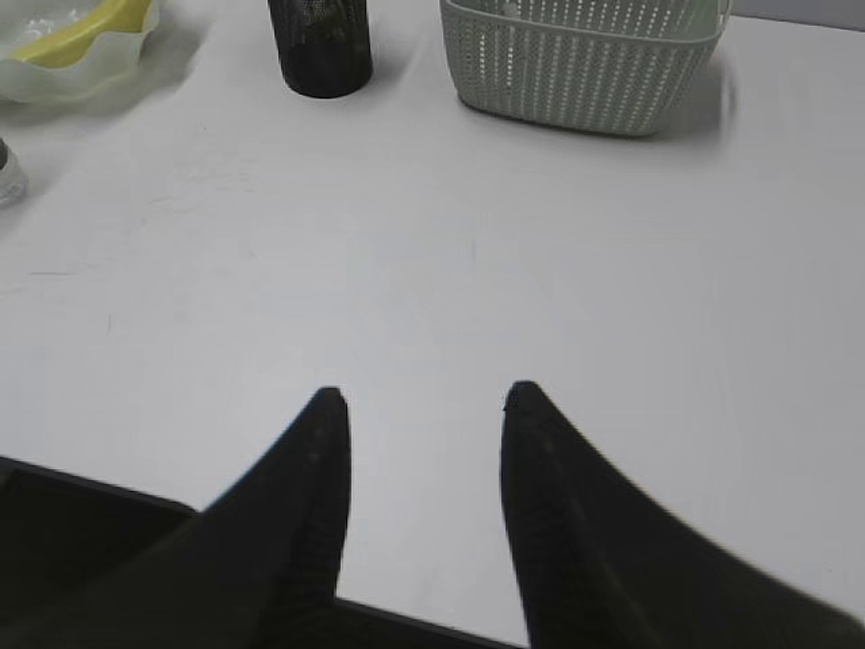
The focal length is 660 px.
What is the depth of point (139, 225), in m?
0.450
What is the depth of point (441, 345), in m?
0.388
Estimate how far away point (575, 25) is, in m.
0.572
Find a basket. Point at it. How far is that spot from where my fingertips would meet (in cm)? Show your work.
Where the fingertips would meet: pixel (429, 439), depth ≈ 12.1 cm
Basket: pixel (604, 66), depth ≈ 45.2 cm
Ahead = object depth − fingertip depth = 45.2 − 12.1 = 33.1 cm
Right of the fingertips ≈ 11.6 cm
Down from the fingertips ≈ -18.3 cm
Distance = √(ahead² + right² + down²) = √(33.1² + 11.6² + (-18.3)²) = 39.6 cm
